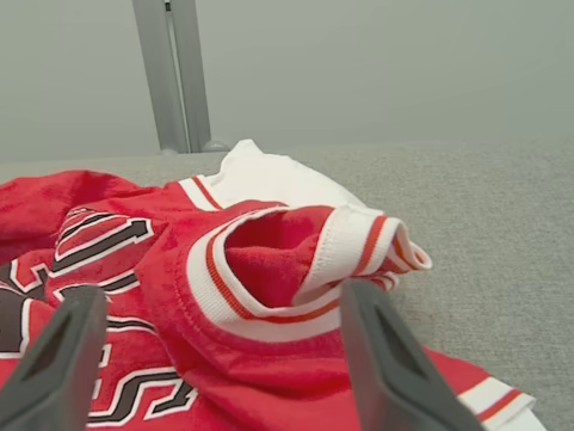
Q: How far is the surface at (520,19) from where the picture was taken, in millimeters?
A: about 728 mm
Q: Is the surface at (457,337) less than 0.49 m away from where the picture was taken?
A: yes
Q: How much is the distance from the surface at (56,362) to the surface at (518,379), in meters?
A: about 0.204 m
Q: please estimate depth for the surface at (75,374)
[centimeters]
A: about 8.5 cm
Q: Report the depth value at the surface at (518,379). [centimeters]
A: about 24.1 cm
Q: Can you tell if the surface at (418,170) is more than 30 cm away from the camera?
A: yes
